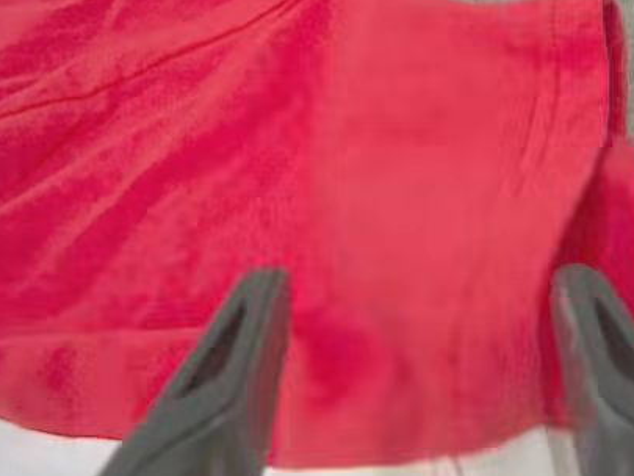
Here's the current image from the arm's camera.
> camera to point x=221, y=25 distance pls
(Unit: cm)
26.1 cm
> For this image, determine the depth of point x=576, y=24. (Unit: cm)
17.2 cm
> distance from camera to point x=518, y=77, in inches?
6.9 in
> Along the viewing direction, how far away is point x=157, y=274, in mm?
231 mm
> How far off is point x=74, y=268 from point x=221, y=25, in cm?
9.1 cm
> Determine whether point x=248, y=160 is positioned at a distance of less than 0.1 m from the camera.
No
